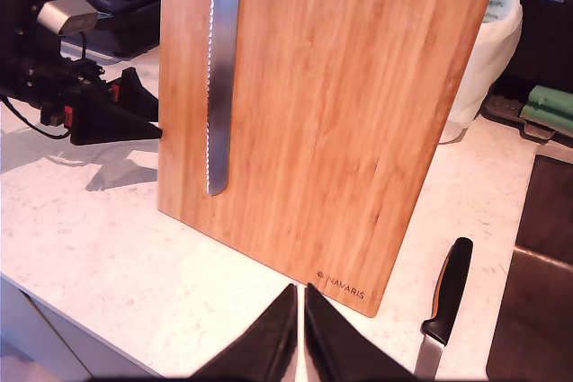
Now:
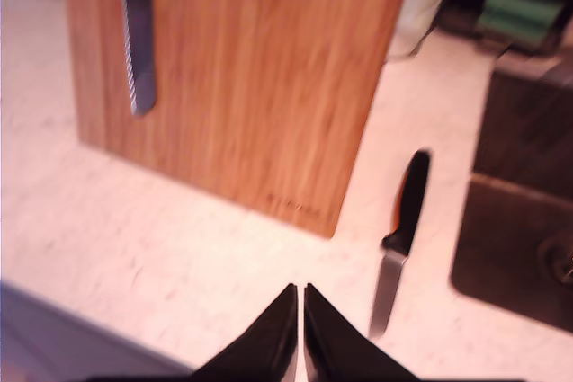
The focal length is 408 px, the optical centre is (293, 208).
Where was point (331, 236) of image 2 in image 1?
[374, 315]
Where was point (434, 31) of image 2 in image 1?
[480, 117]
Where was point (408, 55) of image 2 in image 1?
[454, 141]
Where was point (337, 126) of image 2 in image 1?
[383, 222]
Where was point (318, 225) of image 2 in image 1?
[362, 304]
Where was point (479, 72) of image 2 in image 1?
[524, 158]
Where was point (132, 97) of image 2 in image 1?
[207, 181]
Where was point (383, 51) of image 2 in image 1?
[425, 168]
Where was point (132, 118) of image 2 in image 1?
[205, 196]
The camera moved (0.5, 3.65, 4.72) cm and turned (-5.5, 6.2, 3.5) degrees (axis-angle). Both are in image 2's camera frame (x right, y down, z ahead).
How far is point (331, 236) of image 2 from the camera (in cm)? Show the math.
Match in image 1: (374, 315)
Lens distortion: small
With the camera's turn undone = (374, 315) rotated by (5.5, -6.2, -3.5) degrees = (333, 269)
Parallax in y = 269 - 236 = 33 px
Pixels from centre = 269 - 208 = 61 px
Depth = (focal length * move down - pixels from centre * move ahead) / parallax = (408 * 3.65 - 61 * 4.72) / 33 = (1489.2 - 287.92) / 33 = 1201.28 / 33 = 36.4 cm
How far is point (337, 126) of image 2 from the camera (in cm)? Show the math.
Match in image 1: (383, 222)
Lens distortion: small
With the camera's turn undone = (383, 222) rotated by (5.5, -6.2, -3.5) degrees = (337, 179)
Parallax in y = 179 - 126 = 53 px
Pixels from centre = 179 - 208 = -29 px
Depth = (focal length * move down - pixels from centre * move ahead) / parallax = (408 * 3.65 - (-29) * 4.72) / 53 = (1489.2 - (-136.88)) / 53 = 1626.08 / 53 = 30.7 cm
